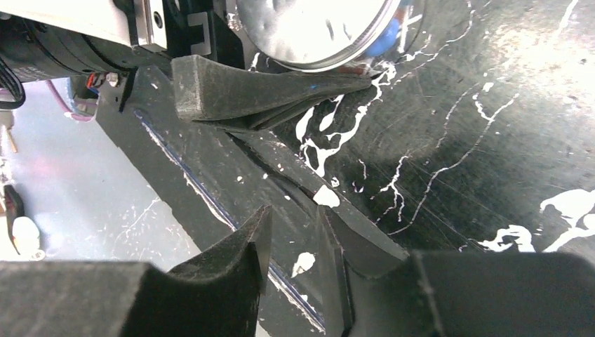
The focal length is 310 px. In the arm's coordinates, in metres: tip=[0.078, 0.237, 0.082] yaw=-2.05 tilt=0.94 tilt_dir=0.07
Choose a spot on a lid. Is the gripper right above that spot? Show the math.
Lid: at (313, 34)
Going straight down, the gripper lands at: (354, 189)
Gap right in the picture ~ 0.011 m (measured parallel to the ground, though from here the point appears left of the landing spot)
Gap up in the picture ~ 0.081 m
Picture right, in the arm's axes = (cos(yaw), sin(yaw)) = (cos(-2.05), sin(-2.05)) = (-0.461, -0.887)
Picture up, in the arm's axes = (-sin(yaw), cos(yaw)) = (0.887, -0.461)
Move = gap right * picture right + gap up * picture up = 0.011 * (-0.461, -0.887) + 0.081 * (0.887, -0.461) = (0.067, -0.047) m
Target = tip + move = (0.078, 0.237) + (0.067, -0.047) = (0.145, 0.190) m
Length of the move = sqrt(0.067**2 + (-0.047)**2) = 0.082 m
Lined up (within 0.02 m)? 0.082 >= 0.02, so no
